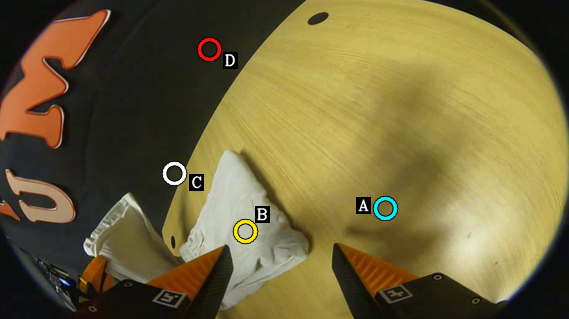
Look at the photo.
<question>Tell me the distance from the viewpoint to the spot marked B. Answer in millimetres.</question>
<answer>~219 mm.</answer>
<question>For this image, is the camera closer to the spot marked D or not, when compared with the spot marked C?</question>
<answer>Yes.</answer>
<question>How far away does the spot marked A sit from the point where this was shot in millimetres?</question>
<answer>~164 mm.</answer>
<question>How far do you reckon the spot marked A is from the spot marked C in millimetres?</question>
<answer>~589 mm.</answer>
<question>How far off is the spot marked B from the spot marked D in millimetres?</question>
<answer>~463 mm.</answer>
